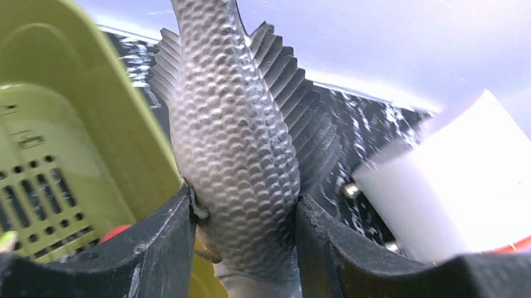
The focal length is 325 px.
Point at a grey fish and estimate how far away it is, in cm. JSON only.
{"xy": [234, 110], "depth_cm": 11.8}
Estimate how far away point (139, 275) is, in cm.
7.1
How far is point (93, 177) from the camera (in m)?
0.384
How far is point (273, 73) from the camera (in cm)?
12.5
